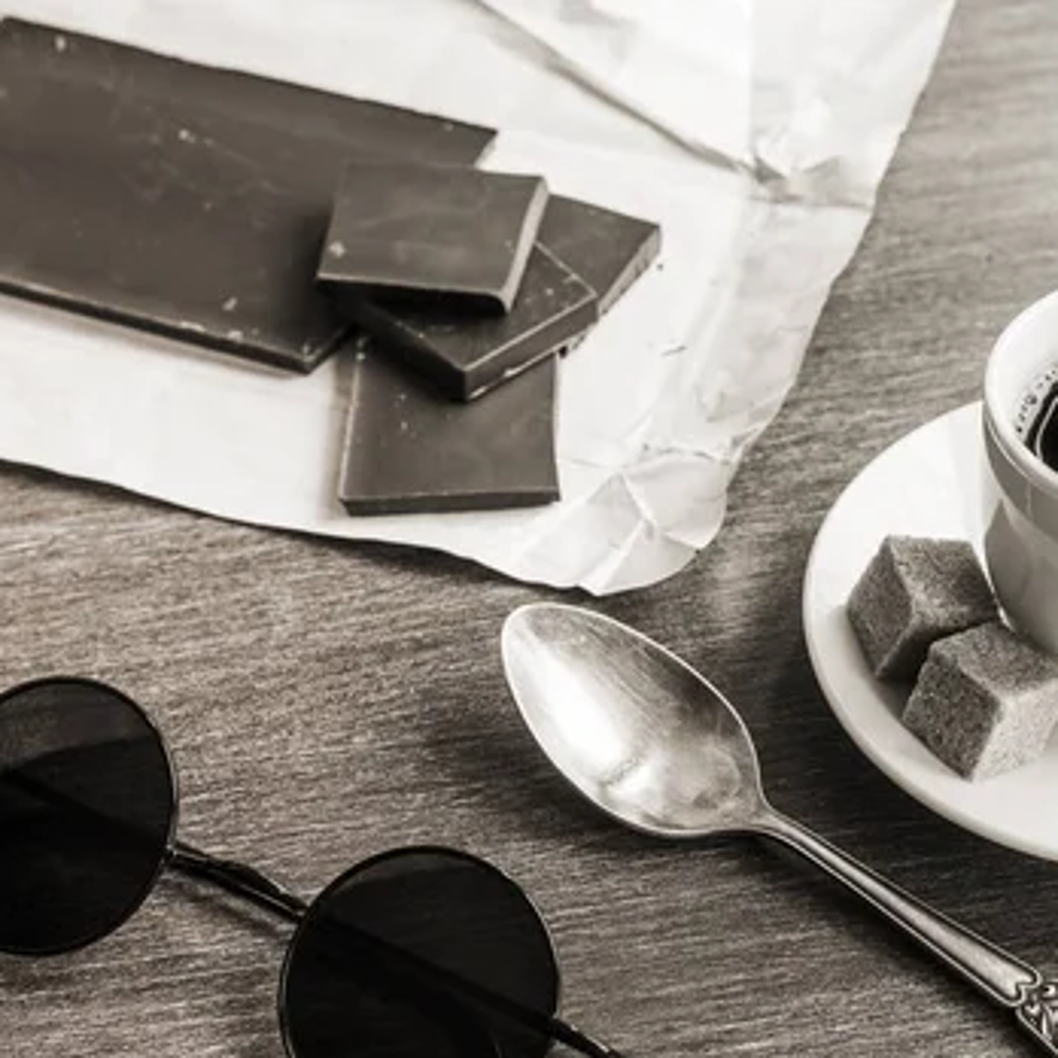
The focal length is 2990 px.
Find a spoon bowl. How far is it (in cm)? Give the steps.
Pixel: (630, 725)
Endpoints: (509, 621), (755, 828)
Span in the image = sqrt((755 - 509)**2 + (828 - 621)**2) = 322 px
Actual span ~ 5.1 cm
Distance from the camera = focal length * actual span / span in the image = 2990 * 5.1 / 322 = 47.4 cm
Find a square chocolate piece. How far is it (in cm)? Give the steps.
Pixel: (478, 335)
Endpoints: (378, 345), (594, 314)
Span in the image = sqrt((594 - 378)**2 + (345 - 314)**2) = 218 px
Actual span ~ 3.9 cm
Distance from the camera = focal length * actual span / span in the image = 2990 * 3.9 / 218 = 53.5 cm
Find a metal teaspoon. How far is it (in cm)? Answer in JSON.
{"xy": [715, 788], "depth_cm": 46.9}
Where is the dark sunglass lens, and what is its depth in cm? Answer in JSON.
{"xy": [418, 995], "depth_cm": 44.8}
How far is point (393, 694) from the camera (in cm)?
49.3
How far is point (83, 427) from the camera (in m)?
0.540
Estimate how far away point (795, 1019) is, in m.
0.447
